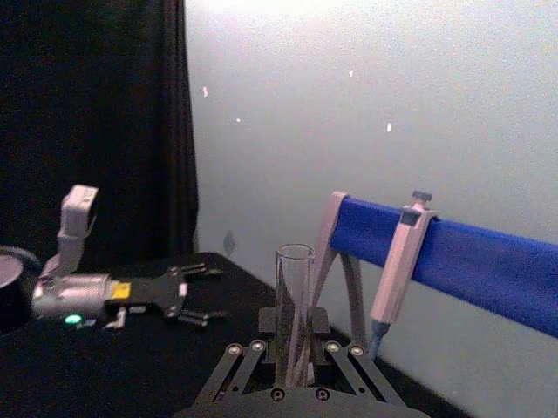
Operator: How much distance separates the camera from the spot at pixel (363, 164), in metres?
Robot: Estimated at 0.538 metres.
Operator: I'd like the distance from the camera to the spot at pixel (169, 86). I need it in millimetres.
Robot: It's about 988 millimetres away.
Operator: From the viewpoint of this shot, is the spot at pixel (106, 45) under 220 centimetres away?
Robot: yes
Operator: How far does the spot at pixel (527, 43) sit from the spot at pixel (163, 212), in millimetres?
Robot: The distance is about 957 millimetres.
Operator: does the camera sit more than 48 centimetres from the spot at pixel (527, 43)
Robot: no
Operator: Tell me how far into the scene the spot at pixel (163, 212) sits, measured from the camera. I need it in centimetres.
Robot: It's about 106.4 centimetres away.
